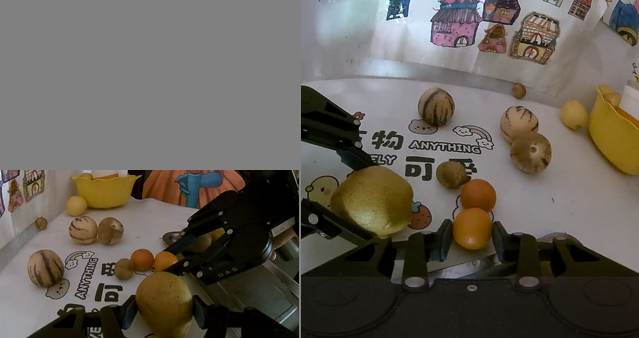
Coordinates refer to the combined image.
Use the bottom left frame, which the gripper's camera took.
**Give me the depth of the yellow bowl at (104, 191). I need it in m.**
0.375 m

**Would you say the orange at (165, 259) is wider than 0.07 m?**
no

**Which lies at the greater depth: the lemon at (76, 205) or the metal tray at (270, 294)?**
the lemon

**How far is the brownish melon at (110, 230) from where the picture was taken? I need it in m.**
0.256 m

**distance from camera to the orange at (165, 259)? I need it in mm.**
212 mm

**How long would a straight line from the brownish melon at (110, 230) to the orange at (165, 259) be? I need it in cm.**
11.4 cm

